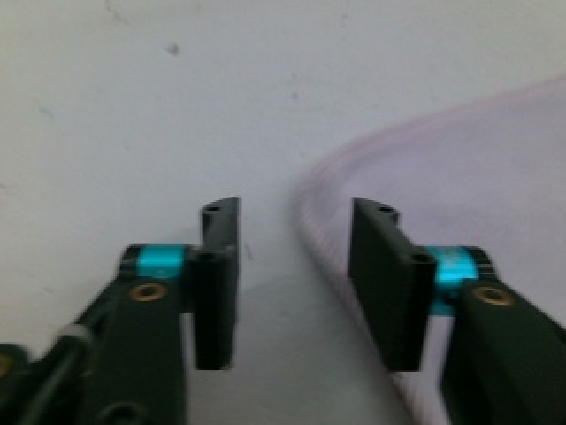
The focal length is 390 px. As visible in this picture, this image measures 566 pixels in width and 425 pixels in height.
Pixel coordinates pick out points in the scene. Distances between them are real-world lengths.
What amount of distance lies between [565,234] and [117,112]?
166 mm

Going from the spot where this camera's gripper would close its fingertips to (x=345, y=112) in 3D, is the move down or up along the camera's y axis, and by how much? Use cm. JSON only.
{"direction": "up", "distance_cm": 4.7}

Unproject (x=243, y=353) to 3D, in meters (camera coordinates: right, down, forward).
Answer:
(-0.011, 0.038, 0.104)

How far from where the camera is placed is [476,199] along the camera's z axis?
0.139 meters

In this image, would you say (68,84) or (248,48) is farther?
(248,48)

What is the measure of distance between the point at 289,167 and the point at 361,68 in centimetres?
6.5

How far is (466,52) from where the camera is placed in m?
0.182

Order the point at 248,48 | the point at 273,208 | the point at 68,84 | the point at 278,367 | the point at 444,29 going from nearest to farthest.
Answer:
the point at 278,367
the point at 273,208
the point at 68,84
the point at 248,48
the point at 444,29

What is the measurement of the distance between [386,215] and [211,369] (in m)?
0.052

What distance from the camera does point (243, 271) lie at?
116 mm

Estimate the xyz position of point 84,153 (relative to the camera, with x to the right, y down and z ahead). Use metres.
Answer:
(-0.071, -0.021, 0.133)

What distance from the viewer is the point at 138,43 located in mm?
166

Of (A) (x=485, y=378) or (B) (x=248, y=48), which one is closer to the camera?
(A) (x=485, y=378)

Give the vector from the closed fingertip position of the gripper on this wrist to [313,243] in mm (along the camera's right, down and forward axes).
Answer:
(7, 2, 10)

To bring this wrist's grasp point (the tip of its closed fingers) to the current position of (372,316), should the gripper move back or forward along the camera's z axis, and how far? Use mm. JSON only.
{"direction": "back", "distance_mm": 27}

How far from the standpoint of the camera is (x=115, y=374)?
1.97 inches

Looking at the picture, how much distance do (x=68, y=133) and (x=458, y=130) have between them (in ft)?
0.492

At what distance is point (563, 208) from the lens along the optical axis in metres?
0.141

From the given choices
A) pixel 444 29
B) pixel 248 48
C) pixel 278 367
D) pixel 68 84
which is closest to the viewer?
pixel 278 367

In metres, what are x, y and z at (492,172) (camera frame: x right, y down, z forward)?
(0.077, -0.015, 0.146)

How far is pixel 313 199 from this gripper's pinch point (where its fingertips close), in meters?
0.023

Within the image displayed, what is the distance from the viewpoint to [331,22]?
18.6 centimetres

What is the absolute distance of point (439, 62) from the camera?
0.578 feet

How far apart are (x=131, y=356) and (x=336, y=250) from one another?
0.263 feet

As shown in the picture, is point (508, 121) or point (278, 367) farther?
point (508, 121)

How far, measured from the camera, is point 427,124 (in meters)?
0.156

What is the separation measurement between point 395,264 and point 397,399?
0.048 meters
